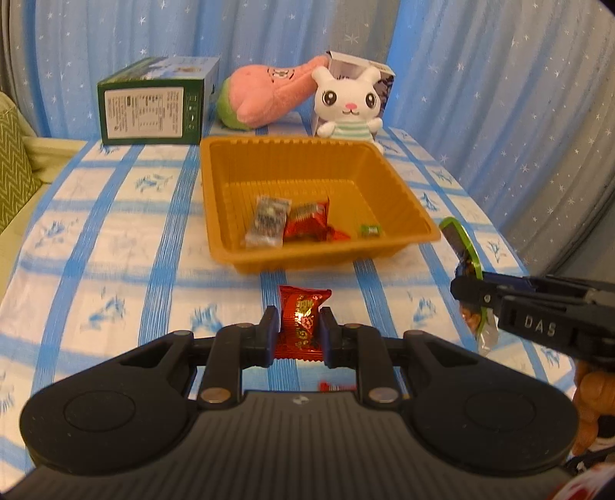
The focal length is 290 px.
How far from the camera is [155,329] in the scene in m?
0.239

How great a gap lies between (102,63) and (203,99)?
0.671 meters

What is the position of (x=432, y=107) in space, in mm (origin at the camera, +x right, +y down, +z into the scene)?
(389, -401, 711)

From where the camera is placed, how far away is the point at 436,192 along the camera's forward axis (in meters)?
0.524

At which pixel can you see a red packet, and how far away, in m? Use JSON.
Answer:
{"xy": [307, 223], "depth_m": 0.328}

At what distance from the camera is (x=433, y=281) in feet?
1.169

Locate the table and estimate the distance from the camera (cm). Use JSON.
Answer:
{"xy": [115, 269], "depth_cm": 27.1}

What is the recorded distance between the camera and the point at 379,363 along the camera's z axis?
0.074 m

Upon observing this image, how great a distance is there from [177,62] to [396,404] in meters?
0.669

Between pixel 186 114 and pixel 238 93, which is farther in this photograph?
pixel 238 93

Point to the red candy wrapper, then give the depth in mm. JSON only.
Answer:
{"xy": [301, 319], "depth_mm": 141}

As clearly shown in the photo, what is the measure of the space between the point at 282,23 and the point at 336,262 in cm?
68.5

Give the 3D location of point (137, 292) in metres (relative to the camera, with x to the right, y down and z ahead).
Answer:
(-0.169, 0.050, 0.260)

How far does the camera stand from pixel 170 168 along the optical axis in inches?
16.22

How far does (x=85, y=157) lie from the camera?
0.393m

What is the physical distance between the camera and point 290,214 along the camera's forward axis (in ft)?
1.142

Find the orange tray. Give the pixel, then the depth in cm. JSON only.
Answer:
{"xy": [407, 200], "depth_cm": 36.9}

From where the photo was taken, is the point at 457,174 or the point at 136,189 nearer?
the point at 136,189

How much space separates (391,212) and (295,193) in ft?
0.463

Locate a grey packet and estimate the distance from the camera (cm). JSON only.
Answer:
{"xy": [267, 220], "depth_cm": 33.7}

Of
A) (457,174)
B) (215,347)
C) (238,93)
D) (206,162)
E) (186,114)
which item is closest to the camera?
(215,347)

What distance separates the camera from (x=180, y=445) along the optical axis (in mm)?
42

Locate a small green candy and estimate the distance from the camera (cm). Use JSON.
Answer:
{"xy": [369, 230], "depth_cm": 37.7}
